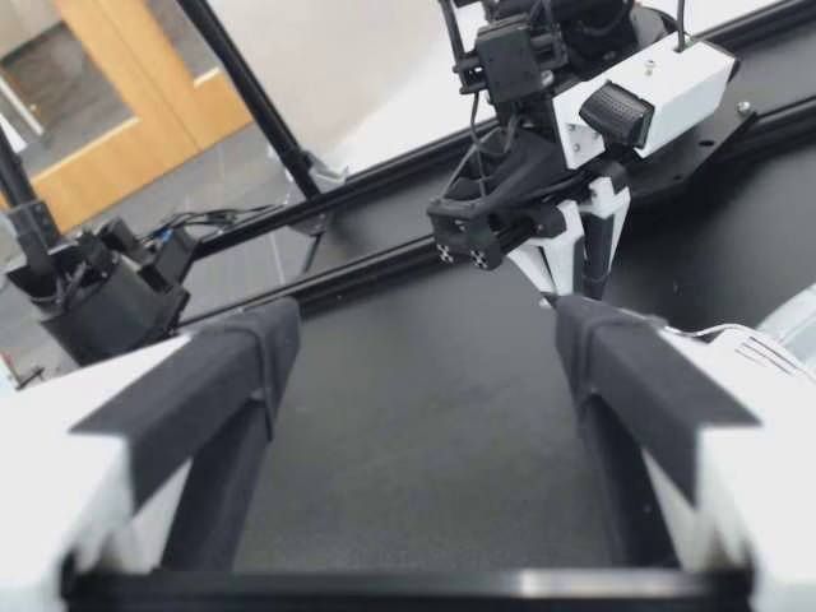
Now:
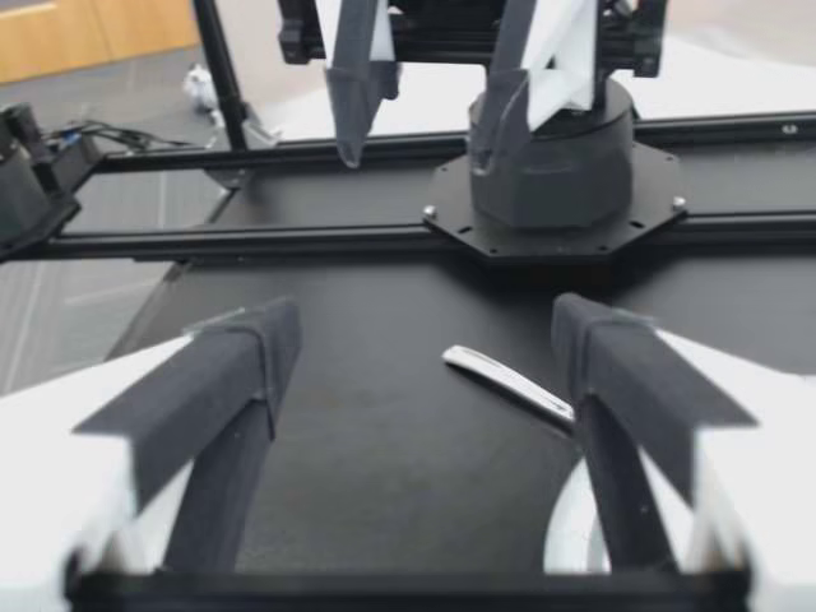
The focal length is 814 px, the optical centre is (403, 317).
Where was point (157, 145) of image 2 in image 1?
[242, 217]
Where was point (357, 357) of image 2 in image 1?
[465, 357]
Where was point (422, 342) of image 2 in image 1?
[523, 324]
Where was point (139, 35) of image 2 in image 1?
[217, 119]
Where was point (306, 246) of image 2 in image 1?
[394, 267]
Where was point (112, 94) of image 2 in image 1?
[209, 182]
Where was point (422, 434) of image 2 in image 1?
[543, 413]
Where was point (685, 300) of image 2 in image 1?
[778, 203]
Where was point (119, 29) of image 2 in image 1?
[198, 121]
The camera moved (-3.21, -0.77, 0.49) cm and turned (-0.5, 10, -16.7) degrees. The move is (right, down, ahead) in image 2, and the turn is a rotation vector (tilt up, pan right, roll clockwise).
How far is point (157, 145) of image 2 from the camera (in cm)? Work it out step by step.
Same point in image 1: (242, 217)
Lens distortion: small
Corrected for the turn = (242, 217) rotated by (0.5, -10, 16.7) degrees = (129, 139)
Shift in x = 129 - 157 = -28 px
Pixels from centre = 129 - 403 = -274 px
Depth = (focal length · move right - pixels from centre · move ahead) / shift = (814 · (-3.21) - (-274) · 0.49) / (-28) = (-2612.94 - (-134.26)) / (-28) = -2478.68 / (-28) = 88.5 cm
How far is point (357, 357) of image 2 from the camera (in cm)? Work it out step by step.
Same point in image 1: (465, 357)
Lens distortion: small
Corrected for the turn = (465, 357) rotated by (0.5, -10, 16.7) degrees = (311, 346)
Shift in x = 311 - 357 = -46 px
Pixels from centre = 311 - 403 = -92 px
Depth = (focal length · move right - pixels from centre · move ahead) / shift = (814 · (-3.21) - (-92) · 0.49) / (-46) = (-2612.94 - (-45.08)) / (-46) = -2567.86 / (-46) = 55.8 cm
